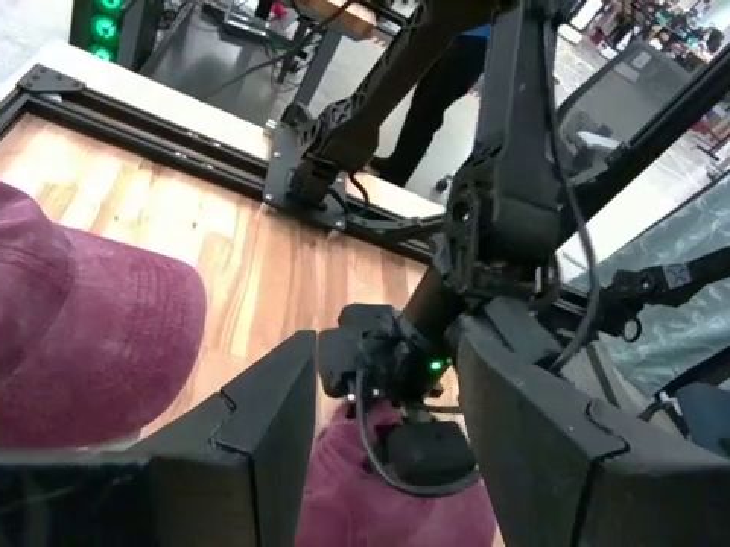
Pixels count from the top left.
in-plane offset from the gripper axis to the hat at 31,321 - 163 millimeters left, then 45 millimeters down
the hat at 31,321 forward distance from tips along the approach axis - 117 millimeters
